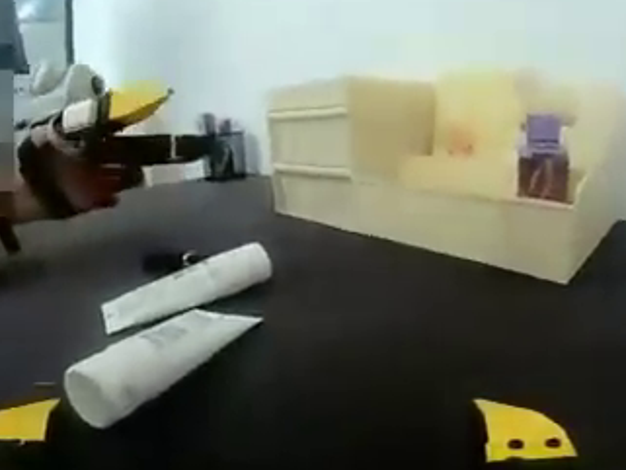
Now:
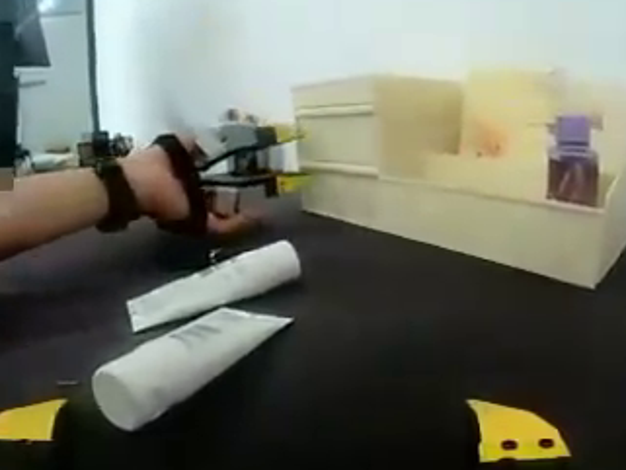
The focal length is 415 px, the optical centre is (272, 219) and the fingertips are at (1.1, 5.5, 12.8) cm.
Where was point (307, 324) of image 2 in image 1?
[277, 324]
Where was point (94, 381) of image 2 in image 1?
[66, 380]
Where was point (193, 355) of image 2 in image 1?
[163, 355]
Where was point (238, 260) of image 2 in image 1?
[210, 262]
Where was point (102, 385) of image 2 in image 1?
[74, 384]
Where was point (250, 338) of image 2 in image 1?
[219, 338]
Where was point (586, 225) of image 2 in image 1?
[556, 220]
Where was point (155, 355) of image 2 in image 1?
[125, 356]
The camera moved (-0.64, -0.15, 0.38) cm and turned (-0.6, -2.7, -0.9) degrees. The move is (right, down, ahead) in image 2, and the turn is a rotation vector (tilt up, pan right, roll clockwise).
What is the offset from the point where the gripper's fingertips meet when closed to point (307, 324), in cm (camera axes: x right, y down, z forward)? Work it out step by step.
Same point in image 1: (277, 324)
Lens distortion: small
With the camera's turn undone = (277, 324) rotated by (0.6, 2.7, 0.9) degrees = (295, 320)
Parallax in x = 295 - 307 = -12 px
Pixels from centre = 295 - 272 = 23 px
Depth = (focal length * move right - pixels from centre * move ahead) / parallax = (415 * (-0.64) - 23 * 0.38) / (-12) = (-265.6 - 8.74) / (-12) = -274.34 / (-12) = 22.9 cm
Right of the camera: about 1.9 cm
Down from the camera: about 6.0 cm
From the fingertips = (right, down, depth) - fingertips = (1.9, 6.0, 22.9) - (1.1, 5.5, 12.8) = (0.8, 0.5, 10.1) cm
Is that point where the fingertips would close? no
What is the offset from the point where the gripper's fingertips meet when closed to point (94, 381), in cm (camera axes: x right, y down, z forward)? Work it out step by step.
Same point in image 1: (66, 380)
Lens distortion: too large to triangulate
Estimated depth: about 14.0 cm
Right of the camera: about -6.8 cm
Down from the camera: about 6.2 cm
From the fingertips = (right, down, depth) - fingertips = (-6.8, 6.2, 14.0) - (1.1, 5.5, 12.8) = (-7.9, 0.7, 1.2) cm
Is that point where the fingertips would close? no
